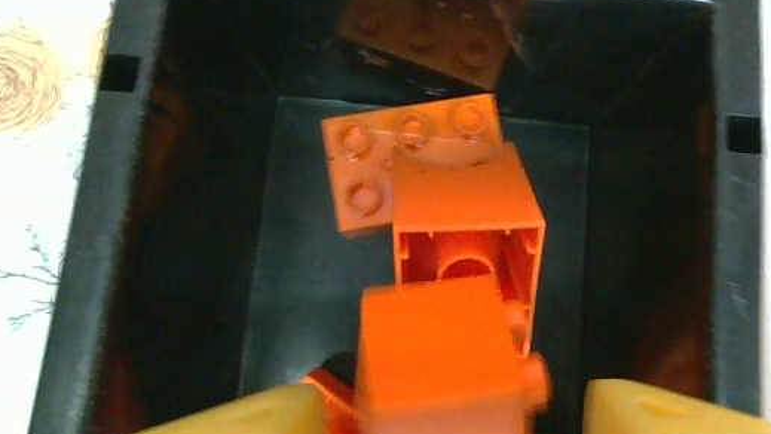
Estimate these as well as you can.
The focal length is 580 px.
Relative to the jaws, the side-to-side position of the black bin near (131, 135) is 5.6 cm to the left.
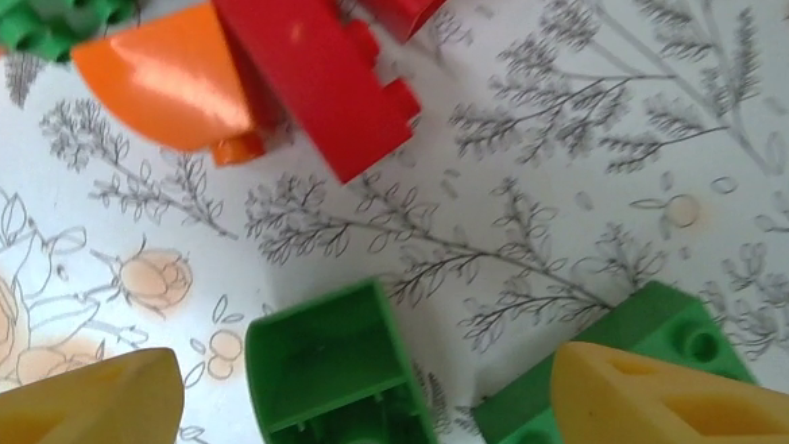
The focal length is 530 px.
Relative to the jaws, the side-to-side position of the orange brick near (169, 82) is 4.1 cm to the left.
